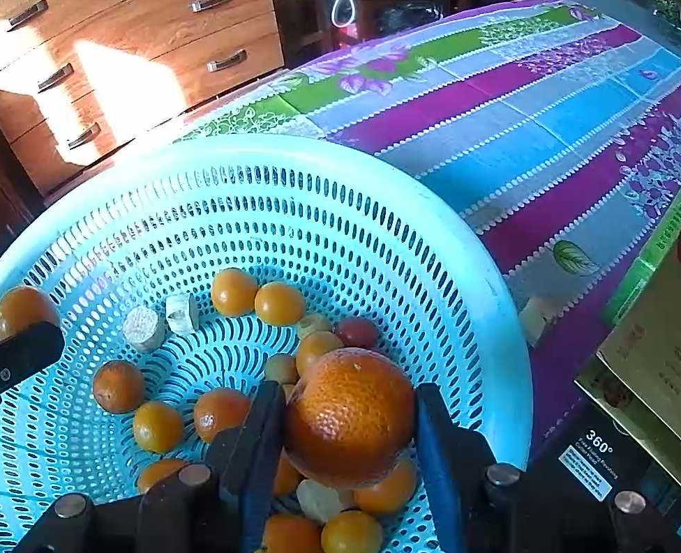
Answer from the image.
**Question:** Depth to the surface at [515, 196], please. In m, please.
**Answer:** 0.396 meters from the camera.

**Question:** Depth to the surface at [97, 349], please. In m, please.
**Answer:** 0.301 meters from the camera.

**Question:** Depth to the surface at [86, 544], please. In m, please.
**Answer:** 0.055 meters from the camera.

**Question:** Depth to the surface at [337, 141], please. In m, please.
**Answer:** 0.456 meters from the camera.

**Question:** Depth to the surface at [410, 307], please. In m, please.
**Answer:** 0.263 meters from the camera.

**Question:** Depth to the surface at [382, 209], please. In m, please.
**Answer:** 0.263 meters from the camera.

